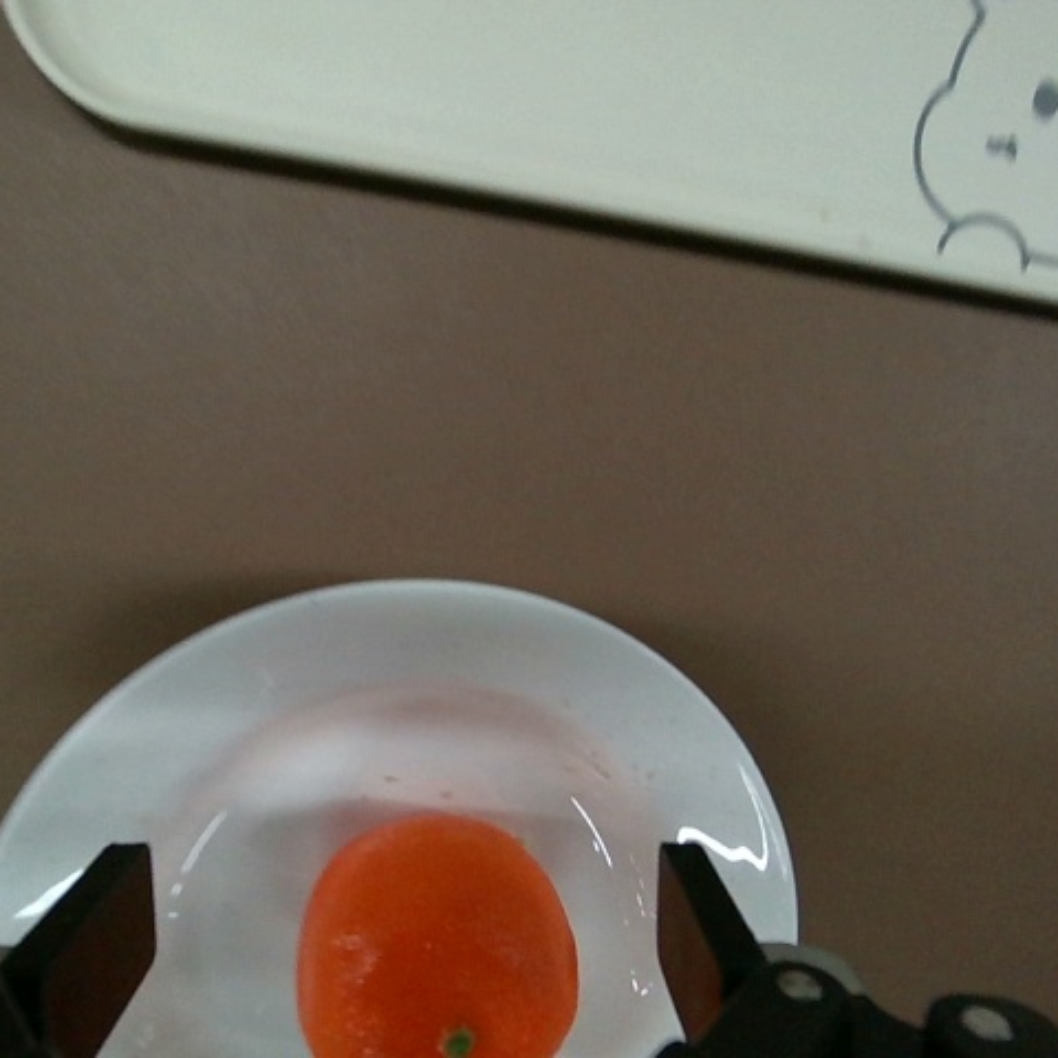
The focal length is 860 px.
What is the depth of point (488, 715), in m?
0.247
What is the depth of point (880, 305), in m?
0.257
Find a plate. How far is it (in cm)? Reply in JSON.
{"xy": [329, 715], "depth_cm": 24.0}
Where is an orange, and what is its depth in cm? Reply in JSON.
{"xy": [437, 948], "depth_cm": 20.5}
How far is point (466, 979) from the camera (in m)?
0.203
